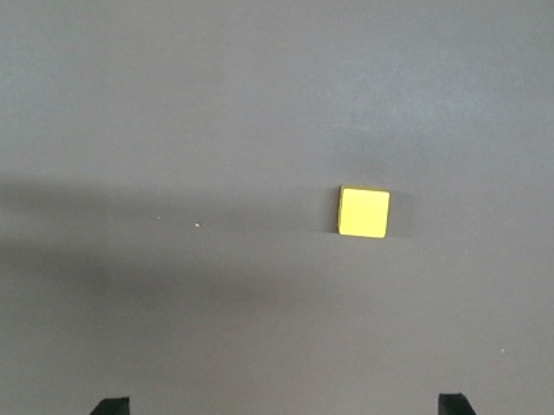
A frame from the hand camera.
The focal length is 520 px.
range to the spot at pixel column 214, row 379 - 64 centimeters
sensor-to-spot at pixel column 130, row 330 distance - 64 centimeters
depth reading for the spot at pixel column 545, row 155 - 56 centimeters
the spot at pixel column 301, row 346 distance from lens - 62 centimeters
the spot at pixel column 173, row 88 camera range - 60 centimeters
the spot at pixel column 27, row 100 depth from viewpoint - 62 centimeters
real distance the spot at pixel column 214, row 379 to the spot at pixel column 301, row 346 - 11 centimeters
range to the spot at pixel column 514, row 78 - 56 centimeters
